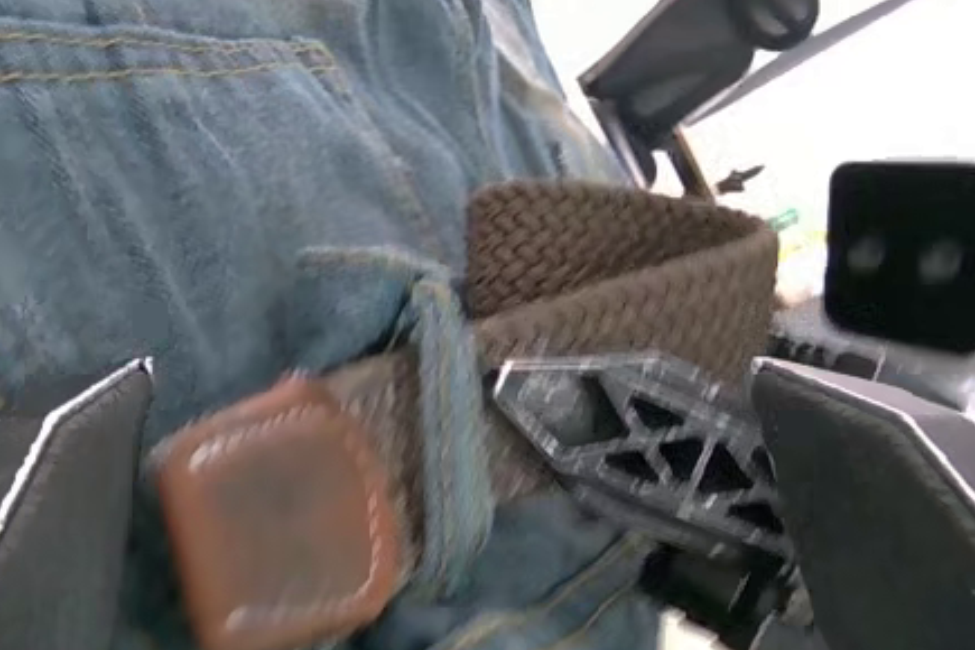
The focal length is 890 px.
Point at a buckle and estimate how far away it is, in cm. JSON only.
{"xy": [281, 518], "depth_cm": 10.9}
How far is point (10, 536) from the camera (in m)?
0.064
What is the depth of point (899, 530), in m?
0.073
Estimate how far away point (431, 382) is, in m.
0.128
